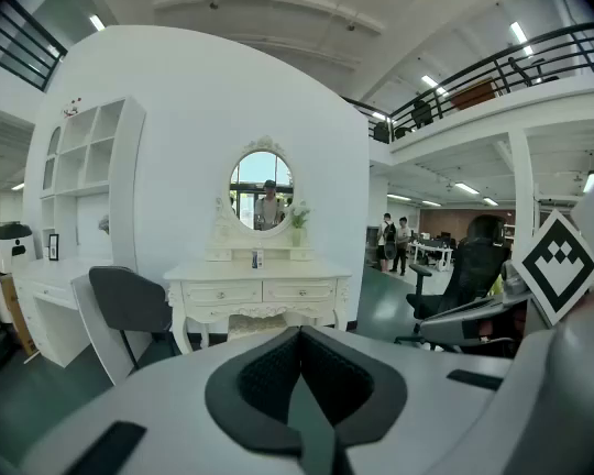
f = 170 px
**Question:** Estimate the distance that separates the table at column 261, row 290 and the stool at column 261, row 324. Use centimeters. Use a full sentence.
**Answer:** The actual distance between the table at column 261, row 290 and the stool at column 261, row 324 is close to 30.7 centimeters.

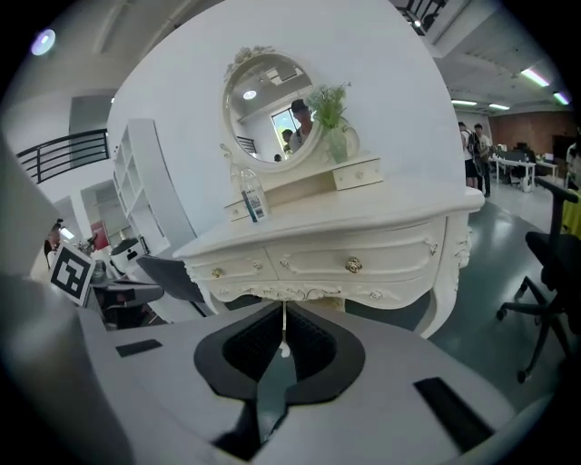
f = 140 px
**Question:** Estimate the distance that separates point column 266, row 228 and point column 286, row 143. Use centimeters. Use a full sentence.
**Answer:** The actual distance between point column 266, row 228 and point column 286, row 143 is close to 47.7 centimeters.

